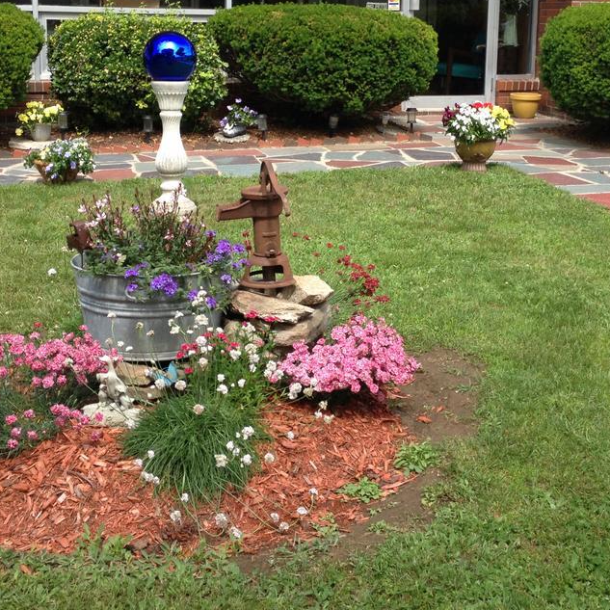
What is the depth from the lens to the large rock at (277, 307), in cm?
365.4
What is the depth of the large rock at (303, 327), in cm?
365.8
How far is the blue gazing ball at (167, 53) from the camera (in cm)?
406.2
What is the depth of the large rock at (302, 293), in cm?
381.6
